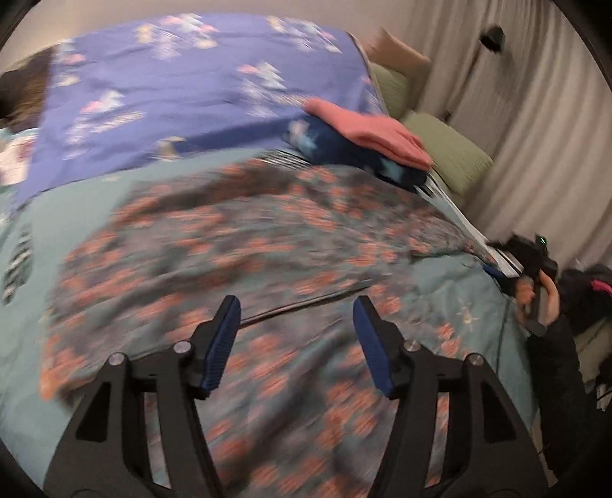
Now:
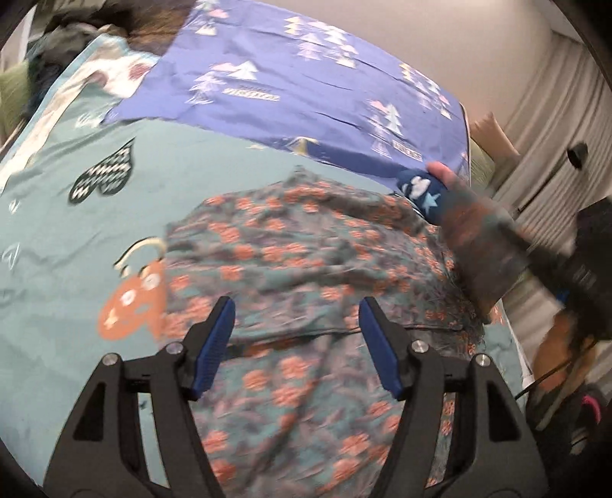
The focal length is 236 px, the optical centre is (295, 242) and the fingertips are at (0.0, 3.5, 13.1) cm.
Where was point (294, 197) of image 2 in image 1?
[127, 219]
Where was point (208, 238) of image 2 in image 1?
[65, 295]
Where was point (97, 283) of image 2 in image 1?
[32, 361]
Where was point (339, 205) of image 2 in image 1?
[176, 203]
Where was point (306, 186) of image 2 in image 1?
[140, 200]
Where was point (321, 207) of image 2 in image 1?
[159, 214]
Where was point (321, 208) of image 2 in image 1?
[158, 216]
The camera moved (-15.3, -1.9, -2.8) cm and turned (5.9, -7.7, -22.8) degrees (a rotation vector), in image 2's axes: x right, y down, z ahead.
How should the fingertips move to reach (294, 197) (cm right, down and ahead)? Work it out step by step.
Match in image 1: (127, 219)
Lens distortion: too large to triangulate
Depth ≈ 29.9 cm
Right of the camera ≈ -0.2 cm
Down from the camera ≈ -5.9 cm
From the fingertips = (right, down, depth) − fingertips = (-0.2, -5.9, 29.9) − (0.0, 3.5, 13.1) = (-0.2, -9.4, 16.8) cm
Between the fingers? no
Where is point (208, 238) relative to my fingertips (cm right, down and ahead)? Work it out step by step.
Match in image 1: (65, 295)
Lens distortion: too large to triangulate
Depth ≈ 23.2 cm
Right of the camera ≈ -9.0 cm
Down from the camera ≈ -0.5 cm
From the fingertips = (right, down, depth) − fingertips = (-9.0, -0.5, 23.2) − (0.0, 3.5, 13.1) = (-9.0, -4.0, 10.1) cm
Between the fingers? no
